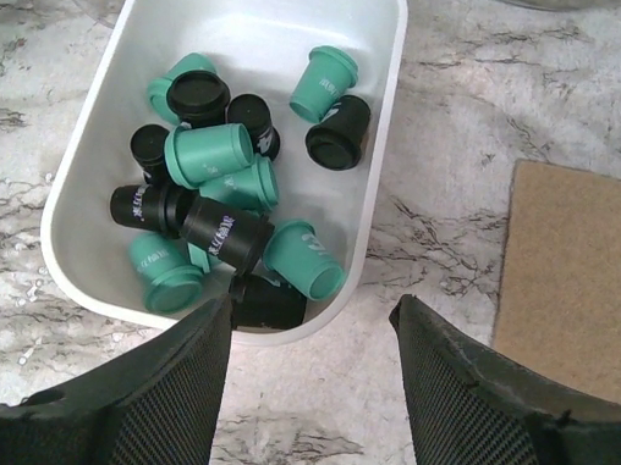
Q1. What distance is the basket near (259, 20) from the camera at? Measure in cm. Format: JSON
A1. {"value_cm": 35.5}

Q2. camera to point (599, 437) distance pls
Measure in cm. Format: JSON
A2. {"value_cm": 4.3}

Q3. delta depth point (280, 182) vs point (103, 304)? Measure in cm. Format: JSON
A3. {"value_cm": 9.1}

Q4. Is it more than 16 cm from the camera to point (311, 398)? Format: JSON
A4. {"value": true}

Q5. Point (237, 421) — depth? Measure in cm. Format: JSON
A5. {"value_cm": 27.3}

